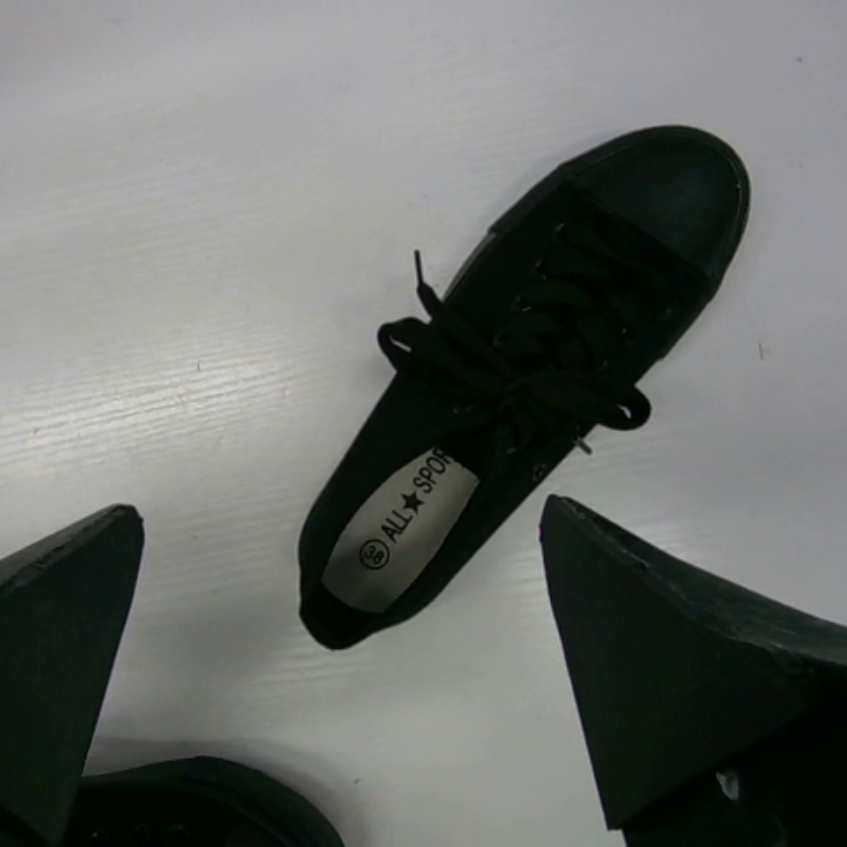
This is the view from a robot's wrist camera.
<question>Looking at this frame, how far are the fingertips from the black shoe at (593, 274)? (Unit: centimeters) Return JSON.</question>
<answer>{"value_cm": 16.7}</answer>
